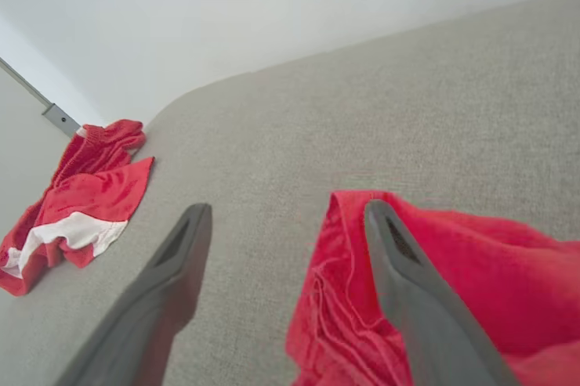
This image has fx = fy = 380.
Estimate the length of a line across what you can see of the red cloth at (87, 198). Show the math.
Actual size ≈ 25.6 cm
Endpoints: (23, 294), (139, 122)
Size in pixels = sqrt((139 - 23)^2 + (294 - 122)^2) = 207 px
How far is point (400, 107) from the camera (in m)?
0.259
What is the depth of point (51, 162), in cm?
104.9
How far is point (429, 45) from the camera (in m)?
0.296
